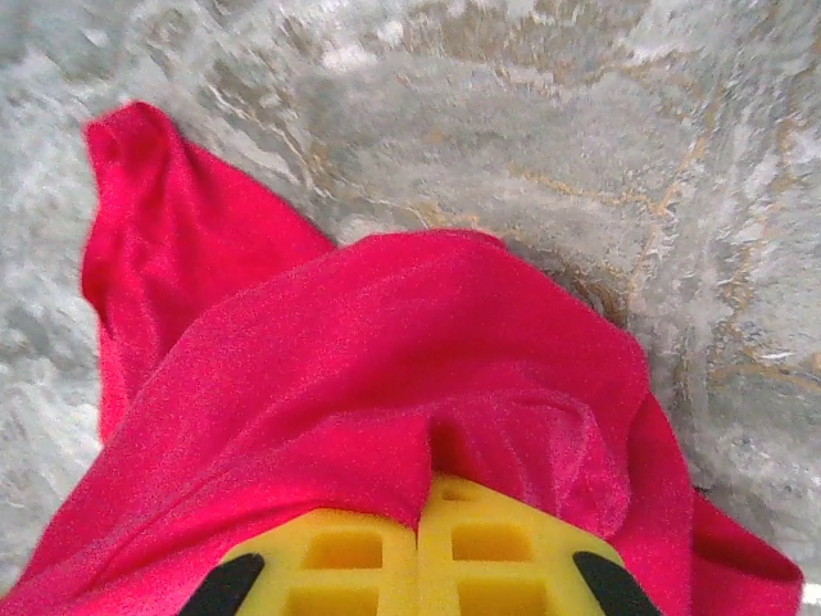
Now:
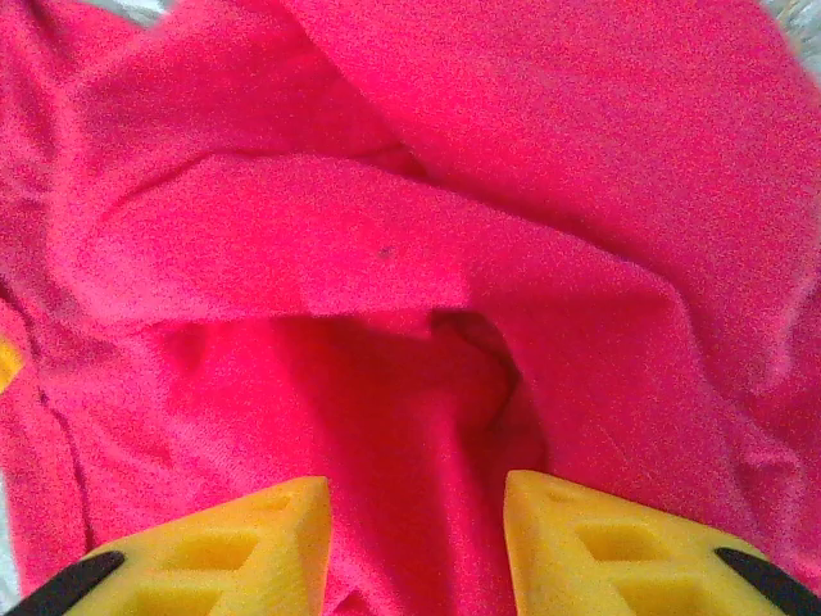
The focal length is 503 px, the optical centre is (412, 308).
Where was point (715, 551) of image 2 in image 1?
on the gripper
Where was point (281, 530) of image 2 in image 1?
on the gripper
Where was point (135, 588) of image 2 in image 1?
on the gripper
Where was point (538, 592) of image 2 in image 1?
on the gripper
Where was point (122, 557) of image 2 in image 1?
on the gripper
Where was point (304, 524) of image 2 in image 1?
on the gripper
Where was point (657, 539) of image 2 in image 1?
on the gripper
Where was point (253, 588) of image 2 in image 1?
on the gripper
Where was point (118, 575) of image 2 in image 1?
on the gripper
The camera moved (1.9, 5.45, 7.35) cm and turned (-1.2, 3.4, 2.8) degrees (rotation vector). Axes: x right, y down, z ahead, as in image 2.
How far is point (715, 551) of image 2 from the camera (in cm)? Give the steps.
Match in image 1: it moves with the camera, so can't triangulate
Depth ≈ 6.3 cm
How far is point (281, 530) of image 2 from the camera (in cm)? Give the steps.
Match in image 1: it moves with the camera, so can't triangulate
Depth ≈ 7.0 cm
